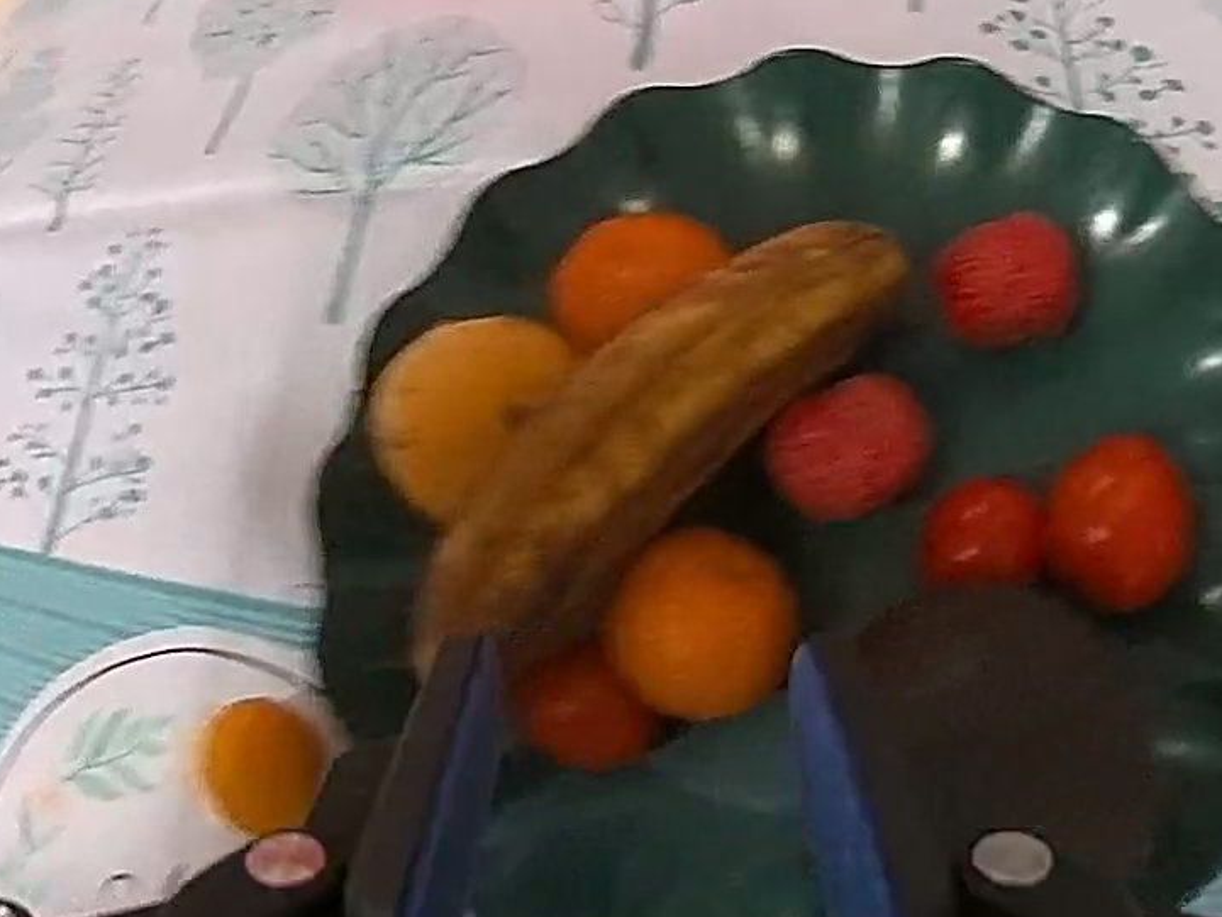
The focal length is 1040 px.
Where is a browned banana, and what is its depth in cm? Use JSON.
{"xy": [673, 397], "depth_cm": 19.4}
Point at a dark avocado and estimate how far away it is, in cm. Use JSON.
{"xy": [995, 685], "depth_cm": 16.5}
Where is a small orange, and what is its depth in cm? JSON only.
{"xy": [261, 761], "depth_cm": 22.8}
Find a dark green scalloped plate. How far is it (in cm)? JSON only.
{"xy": [1199, 312], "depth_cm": 21.8}
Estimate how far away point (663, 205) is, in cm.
27.5
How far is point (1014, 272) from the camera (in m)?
0.222
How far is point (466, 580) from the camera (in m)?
0.190
